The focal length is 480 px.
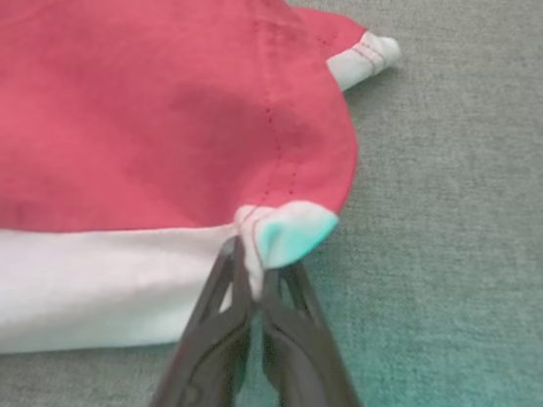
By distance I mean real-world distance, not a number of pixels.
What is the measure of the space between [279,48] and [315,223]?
0.050 metres

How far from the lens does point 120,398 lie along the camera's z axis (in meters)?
0.100

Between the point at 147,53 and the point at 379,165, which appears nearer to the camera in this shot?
the point at 147,53

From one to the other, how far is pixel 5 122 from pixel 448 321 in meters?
0.119

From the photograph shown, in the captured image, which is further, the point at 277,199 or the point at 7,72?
the point at 7,72

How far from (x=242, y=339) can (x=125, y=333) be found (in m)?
0.040

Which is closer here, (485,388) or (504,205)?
(485,388)

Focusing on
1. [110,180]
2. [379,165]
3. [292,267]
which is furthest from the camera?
[379,165]

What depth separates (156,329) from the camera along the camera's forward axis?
10.4cm

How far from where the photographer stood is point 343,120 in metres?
0.111

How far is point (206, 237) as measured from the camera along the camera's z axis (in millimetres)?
106

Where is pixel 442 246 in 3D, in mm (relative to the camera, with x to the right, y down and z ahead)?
(42, 11, 121)

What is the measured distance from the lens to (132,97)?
0.384 ft

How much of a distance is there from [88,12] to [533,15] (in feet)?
0.533

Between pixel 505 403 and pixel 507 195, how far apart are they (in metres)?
0.056

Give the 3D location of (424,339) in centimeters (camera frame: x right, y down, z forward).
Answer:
(3.4, 3.0, 10.8)

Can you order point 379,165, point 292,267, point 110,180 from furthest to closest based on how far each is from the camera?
point 379,165 > point 110,180 > point 292,267

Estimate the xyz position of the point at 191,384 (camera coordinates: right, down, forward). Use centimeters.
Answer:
(-1.1, 2.6, 6.7)

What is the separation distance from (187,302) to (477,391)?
0.209ft

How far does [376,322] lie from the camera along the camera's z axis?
0.110 m

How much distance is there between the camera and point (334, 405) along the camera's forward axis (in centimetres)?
6.3

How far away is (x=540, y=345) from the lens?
0.350 feet

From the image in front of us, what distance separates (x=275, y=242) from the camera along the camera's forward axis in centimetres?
9.3
